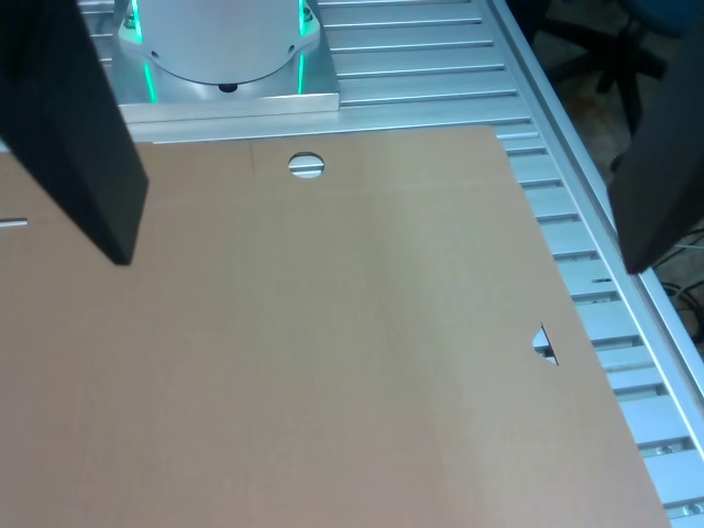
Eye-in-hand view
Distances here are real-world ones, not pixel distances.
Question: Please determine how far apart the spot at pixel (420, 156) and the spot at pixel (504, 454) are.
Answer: 27.7 cm

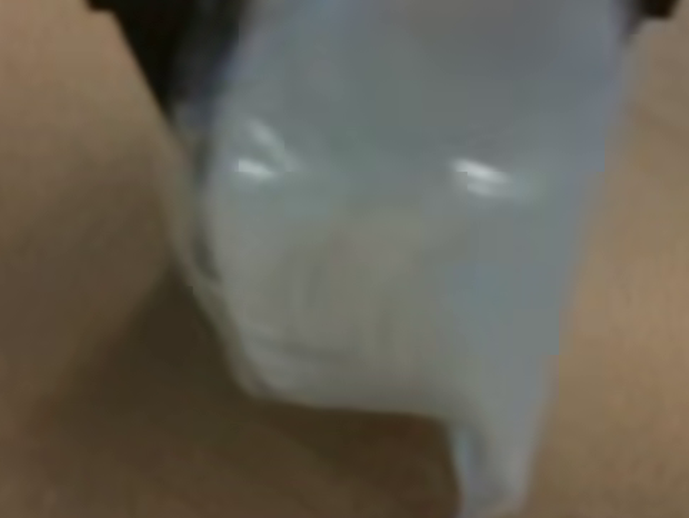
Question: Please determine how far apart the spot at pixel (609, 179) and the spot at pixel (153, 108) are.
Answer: 6.5 cm

